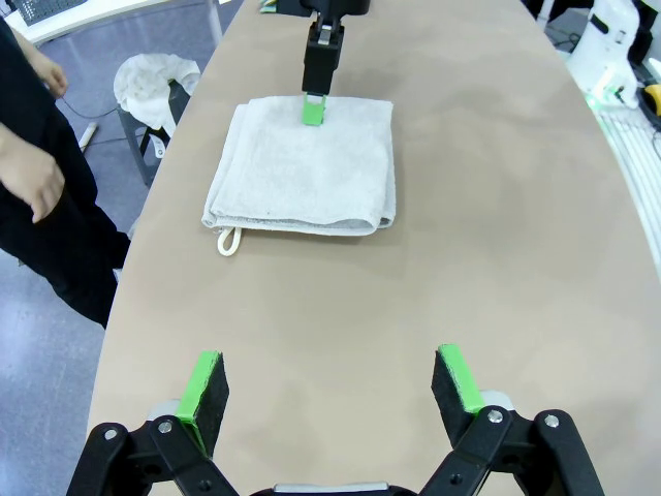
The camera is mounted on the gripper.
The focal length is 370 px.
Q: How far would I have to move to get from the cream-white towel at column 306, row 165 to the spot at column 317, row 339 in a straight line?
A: Close to 180 mm.
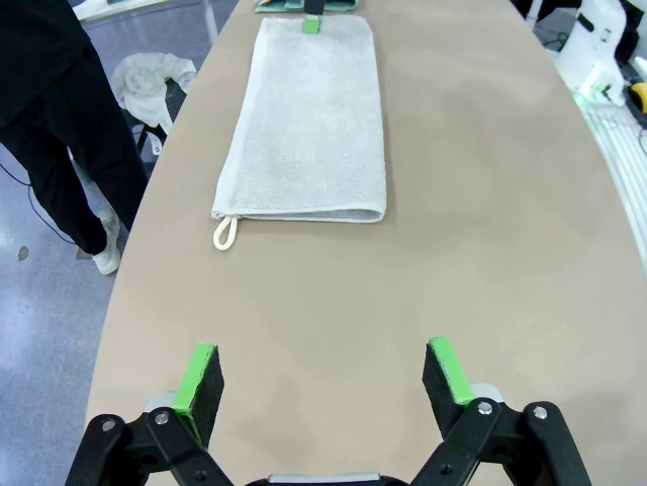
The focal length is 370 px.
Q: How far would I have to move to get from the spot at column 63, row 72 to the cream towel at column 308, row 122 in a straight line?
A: Close to 605 mm.
